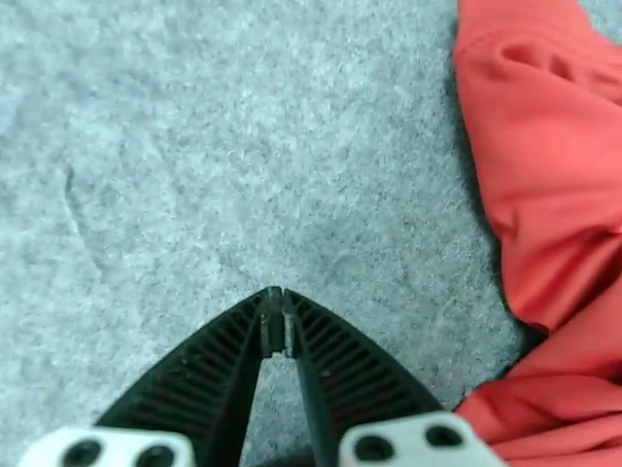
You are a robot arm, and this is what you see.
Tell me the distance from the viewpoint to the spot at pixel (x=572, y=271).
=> Around 15.5cm.
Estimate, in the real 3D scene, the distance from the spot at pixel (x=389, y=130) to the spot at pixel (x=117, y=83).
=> ~9.1cm
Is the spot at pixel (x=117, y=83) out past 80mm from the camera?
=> Yes
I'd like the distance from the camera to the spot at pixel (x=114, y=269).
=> Close to 14.6cm.
